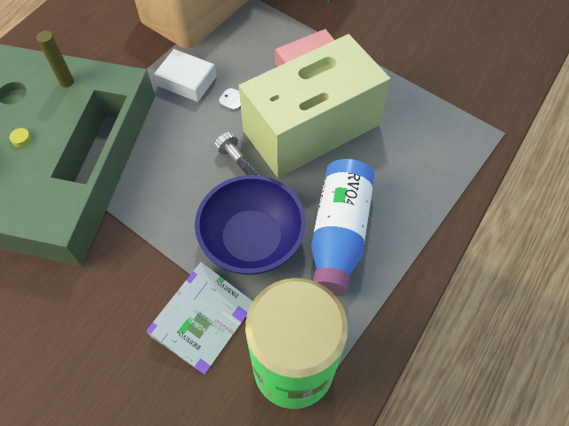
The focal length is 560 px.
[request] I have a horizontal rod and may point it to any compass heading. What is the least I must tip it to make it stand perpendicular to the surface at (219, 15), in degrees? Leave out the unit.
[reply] 0
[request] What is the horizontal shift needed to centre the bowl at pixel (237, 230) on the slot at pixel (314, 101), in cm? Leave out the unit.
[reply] 11.8
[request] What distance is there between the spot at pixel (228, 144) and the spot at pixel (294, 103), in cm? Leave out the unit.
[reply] 8.5
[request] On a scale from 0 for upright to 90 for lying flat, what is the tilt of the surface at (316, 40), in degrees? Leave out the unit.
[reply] 90
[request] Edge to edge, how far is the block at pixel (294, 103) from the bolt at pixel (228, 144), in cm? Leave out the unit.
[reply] 1.4
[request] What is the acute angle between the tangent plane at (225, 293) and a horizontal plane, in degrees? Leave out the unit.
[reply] 19
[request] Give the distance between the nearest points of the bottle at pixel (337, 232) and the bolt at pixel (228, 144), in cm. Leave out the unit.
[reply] 6.1
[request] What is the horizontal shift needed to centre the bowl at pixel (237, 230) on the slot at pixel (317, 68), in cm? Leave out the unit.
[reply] 15.7
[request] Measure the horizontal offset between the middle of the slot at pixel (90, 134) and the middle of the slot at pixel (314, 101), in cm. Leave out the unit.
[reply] 21.1
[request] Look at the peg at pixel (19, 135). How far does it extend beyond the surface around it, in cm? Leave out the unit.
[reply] 0.6
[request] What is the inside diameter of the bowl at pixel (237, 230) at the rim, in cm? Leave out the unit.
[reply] 9.0
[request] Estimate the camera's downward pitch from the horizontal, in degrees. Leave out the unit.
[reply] 61
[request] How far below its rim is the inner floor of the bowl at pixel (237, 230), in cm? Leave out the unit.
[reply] 2.6
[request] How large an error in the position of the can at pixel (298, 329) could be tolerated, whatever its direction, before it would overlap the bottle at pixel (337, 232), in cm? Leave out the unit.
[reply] 3.3
